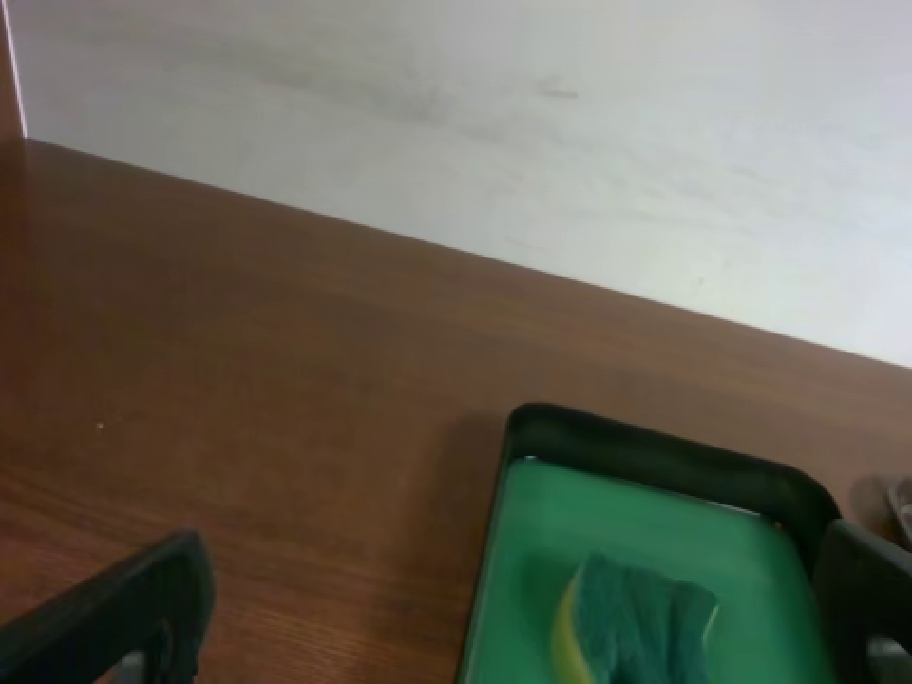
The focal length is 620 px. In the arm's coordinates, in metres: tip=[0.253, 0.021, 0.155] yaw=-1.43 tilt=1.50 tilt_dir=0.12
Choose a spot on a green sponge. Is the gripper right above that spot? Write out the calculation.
Green sponge: pixel (633, 618)
Where the gripper would land: below the image
Error right in the image ~ 0.083 m
Error up in the image ~ 0.099 m
Image right, in the arm's axes = (cos(yaw), sin(yaw)) = (cos(-1.43), sin(-1.43)) = (0.140, -0.990)
Image up, in the arm's axes = (-sin(yaw), cos(yaw)) = (0.990, 0.140)
Move = error right * image right + error up * image up = 0.083 * (0.140, -0.990) + 0.099 * (0.990, 0.140) = (0.110, -0.068) m
New position = tip + move = (0.253, 0.021) + (0.110, -0.068) = (0.363, -0.047) m
Distance to move = sqrt(0.110**2 + (-0.068)**2) = 0.129 m
Lined up (within 0.02 m)? 0.129 >= 0.02, so no
